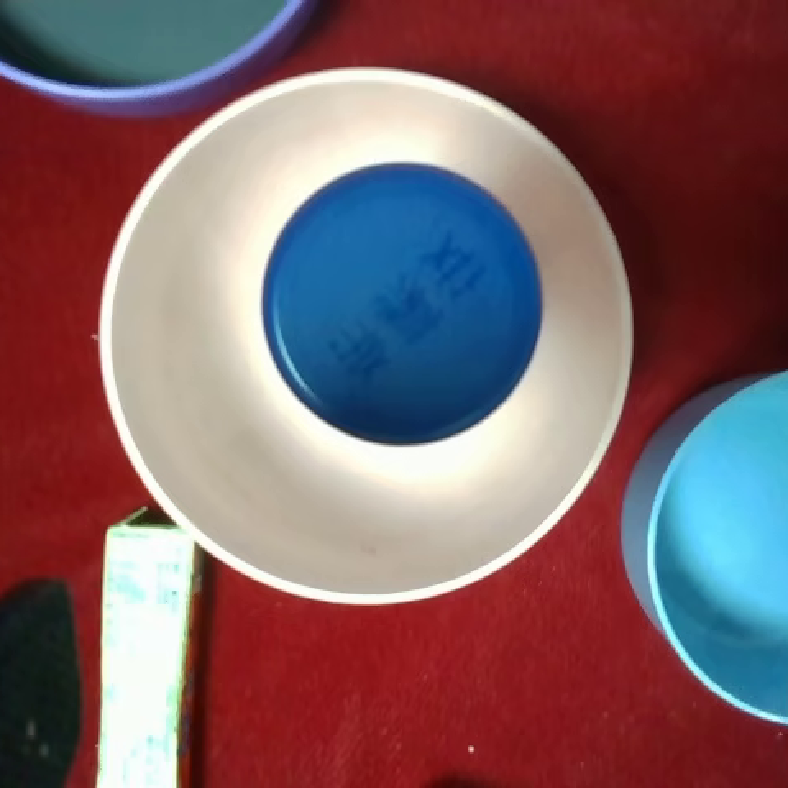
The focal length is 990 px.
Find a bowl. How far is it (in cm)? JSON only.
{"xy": [360, 455], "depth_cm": 35.9}
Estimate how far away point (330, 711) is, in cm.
36.8
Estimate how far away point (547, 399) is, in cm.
32.9
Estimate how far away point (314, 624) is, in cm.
36.6
